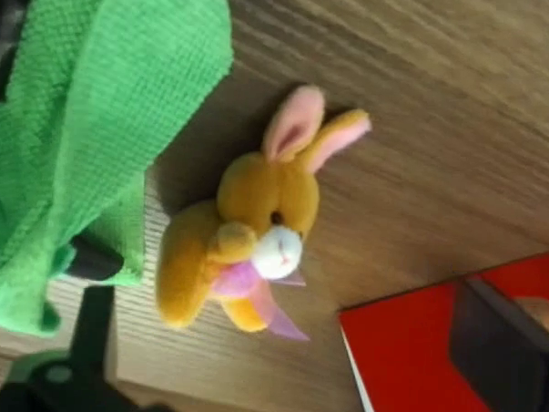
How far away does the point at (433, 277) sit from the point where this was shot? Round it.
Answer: 29cm
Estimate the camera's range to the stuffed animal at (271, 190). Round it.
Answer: 22cm
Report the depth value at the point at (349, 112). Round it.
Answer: 22cm
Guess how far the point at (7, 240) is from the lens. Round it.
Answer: 19cm
